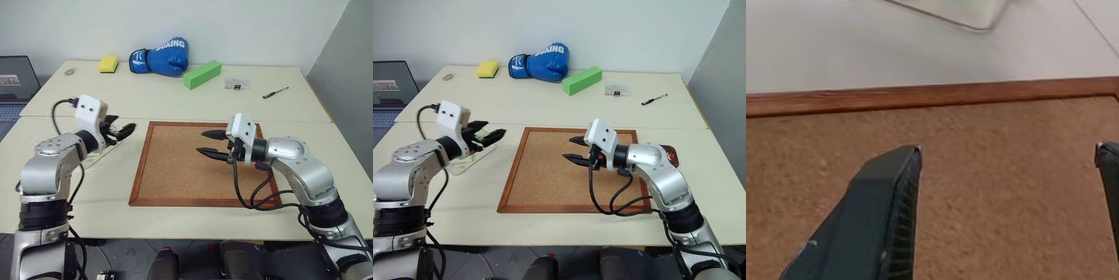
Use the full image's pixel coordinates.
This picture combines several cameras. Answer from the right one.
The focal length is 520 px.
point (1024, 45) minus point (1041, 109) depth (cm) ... 6.3
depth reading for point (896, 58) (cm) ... 34.4
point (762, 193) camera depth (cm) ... 24.5
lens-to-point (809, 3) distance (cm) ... 38.1
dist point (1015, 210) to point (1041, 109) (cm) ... 8.6
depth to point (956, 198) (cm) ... 25.8
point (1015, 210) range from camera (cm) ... 25.6
